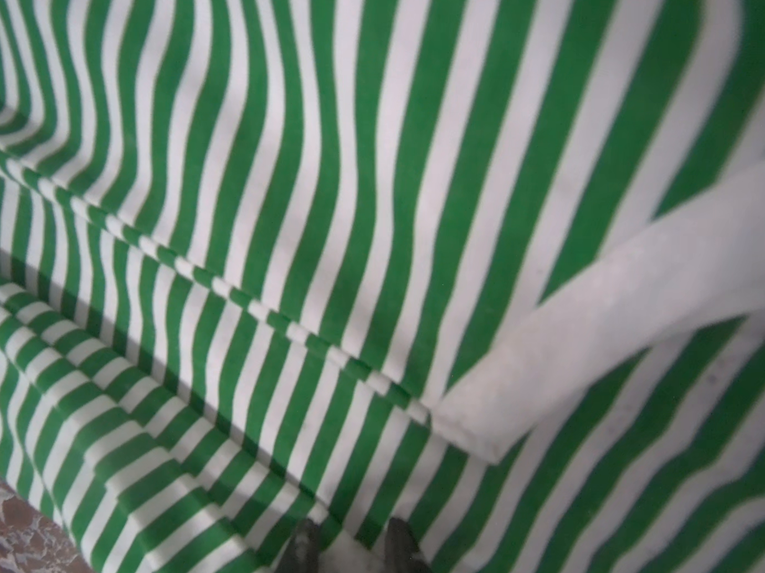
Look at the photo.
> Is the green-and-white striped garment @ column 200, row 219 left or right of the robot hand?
Left, no doubt.
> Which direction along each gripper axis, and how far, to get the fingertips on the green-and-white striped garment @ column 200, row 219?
Go 3.3 cm to the left, 6.8 cm up and 2.6 cm forward.
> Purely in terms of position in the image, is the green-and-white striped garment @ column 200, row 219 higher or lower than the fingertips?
In the image, the green-and-white striped garment @ column 200, row 219 appears higher than the fingertips.
